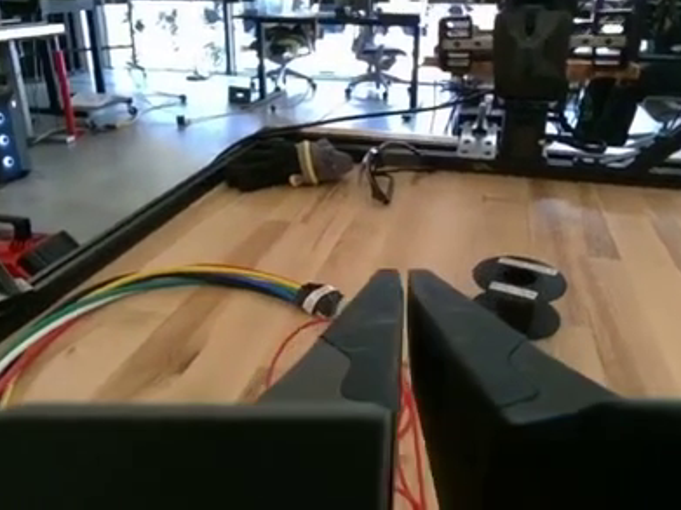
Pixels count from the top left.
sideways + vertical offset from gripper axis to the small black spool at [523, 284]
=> You'd move 10.9 cm to the right and 14.3 cm down.
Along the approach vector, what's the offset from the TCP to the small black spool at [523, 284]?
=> 27.2 cm along the approach axis.
